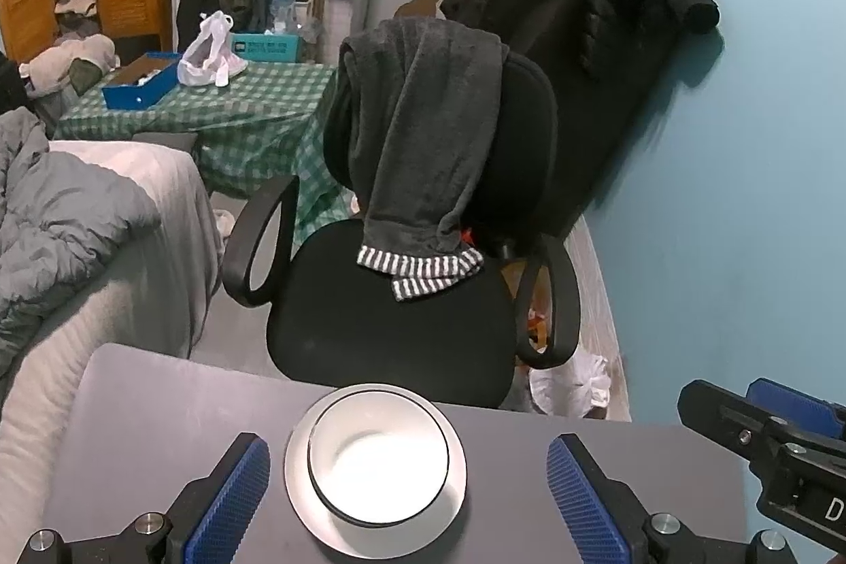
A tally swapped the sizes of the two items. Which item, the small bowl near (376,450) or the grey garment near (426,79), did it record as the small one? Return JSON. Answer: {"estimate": "the grey garment"}
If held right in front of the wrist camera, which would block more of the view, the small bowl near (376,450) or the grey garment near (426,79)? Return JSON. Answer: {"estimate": "the grey garment"}
